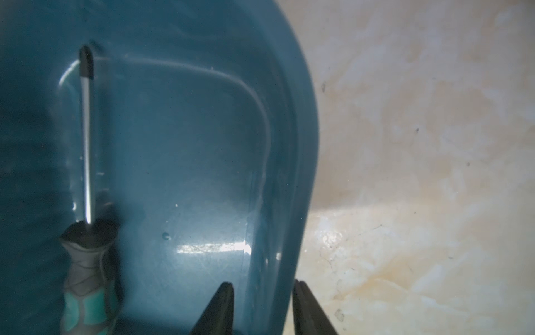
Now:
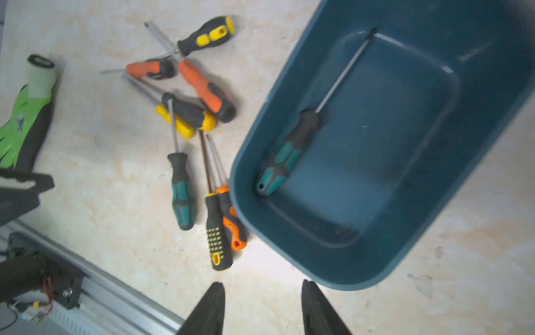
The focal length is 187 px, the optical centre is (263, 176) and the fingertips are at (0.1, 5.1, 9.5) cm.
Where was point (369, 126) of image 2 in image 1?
[189, 201]
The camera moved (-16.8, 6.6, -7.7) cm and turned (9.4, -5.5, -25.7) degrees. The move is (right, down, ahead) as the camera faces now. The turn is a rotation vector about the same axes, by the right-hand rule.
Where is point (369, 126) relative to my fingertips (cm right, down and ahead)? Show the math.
In image 1: (189, 201)
Lens distortion: small
Corrected for the turn = (189, 201) rotated by (-9.4, 5.5, 25.7) degrees = (197, 200)
Parallax in x = 197 - 369 = -172 px
Pixels from centre = 197 - 263 = -66 px
Depth = (focal length × move right - pixels from centre × move ahead) / parallax = (187 × (-16.8) - (-66) × (-7.7)) / (-172) = (-3141.6 - 508.2) / (-172) = -3649.8 / (-172) = 21.2 cm
Right of the camera ≈ 12.0 cm
Down from the camera ≈ -5.3 cm
Offset = (right, down, depth) - fingertips = (12.0, -5.3, 21.2) - (0.1, 5.1, 9.5) = (11.9, -10.4, 11.7) cm
Between the fingers? no
